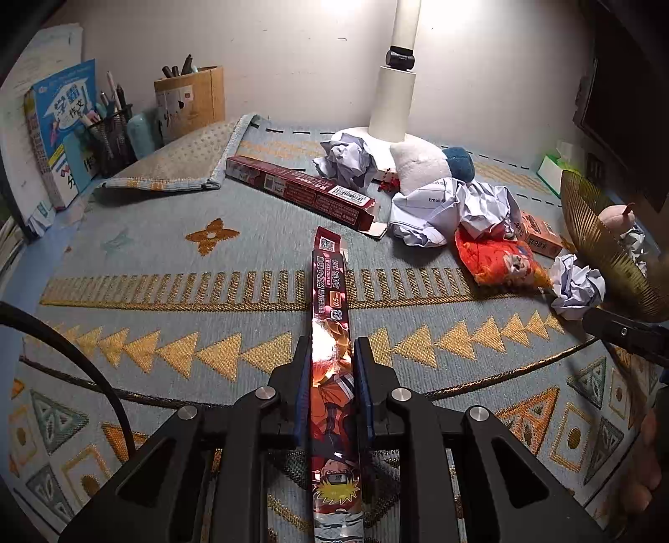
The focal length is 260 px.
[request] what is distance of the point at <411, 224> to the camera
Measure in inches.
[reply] 7.1
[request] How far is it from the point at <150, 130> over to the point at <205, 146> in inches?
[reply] 4.4
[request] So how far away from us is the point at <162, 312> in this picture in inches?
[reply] 5.3
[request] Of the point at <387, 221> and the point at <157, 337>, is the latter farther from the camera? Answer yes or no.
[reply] No.
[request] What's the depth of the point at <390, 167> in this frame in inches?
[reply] 8.7
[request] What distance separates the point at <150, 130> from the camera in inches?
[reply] 9.4
